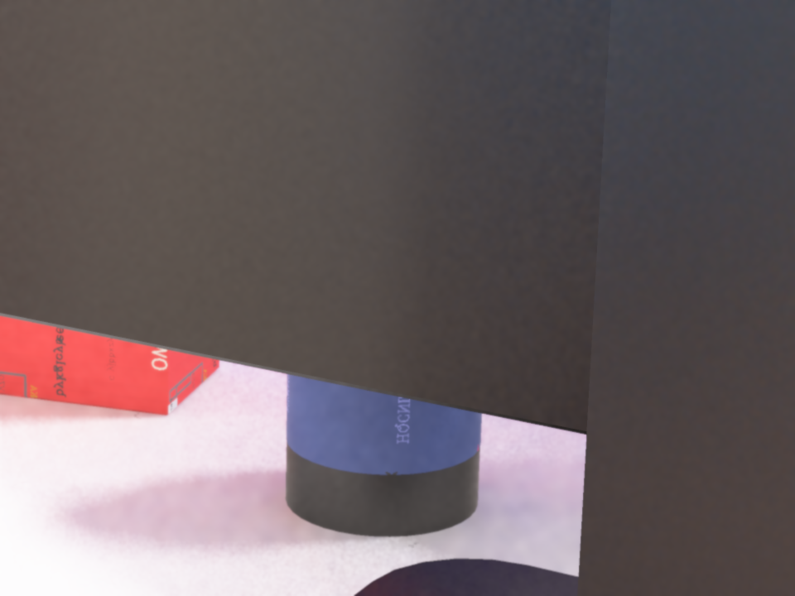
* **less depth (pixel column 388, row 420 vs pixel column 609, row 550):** pixel column 609, row 550
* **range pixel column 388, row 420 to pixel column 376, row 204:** 0.146 meters
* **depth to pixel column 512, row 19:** 0.366 meters
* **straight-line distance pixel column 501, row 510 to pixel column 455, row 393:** 0.167 meters
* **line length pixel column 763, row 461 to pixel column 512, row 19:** 0.080 meters
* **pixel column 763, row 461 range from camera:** 0.336 meters
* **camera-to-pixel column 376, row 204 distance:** 0.385 meters
